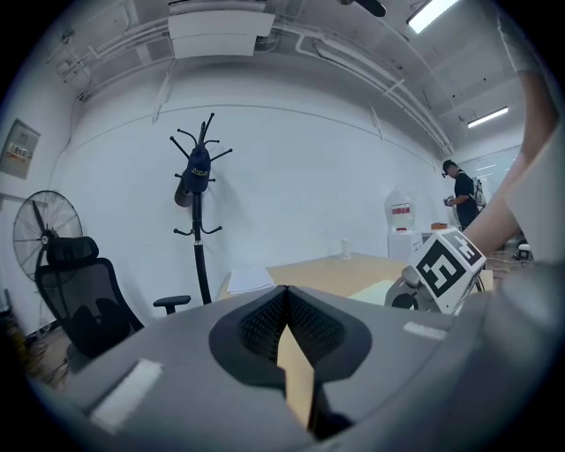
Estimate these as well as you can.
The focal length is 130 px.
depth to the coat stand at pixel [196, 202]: 62.9 centimetres
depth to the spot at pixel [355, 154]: 118.9 centimetres
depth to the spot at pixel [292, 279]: 64.7 centimetres
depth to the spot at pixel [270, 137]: 95.9 centimetres
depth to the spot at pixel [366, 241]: 115.2 centimetres
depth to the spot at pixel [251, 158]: 90.9 centimetres
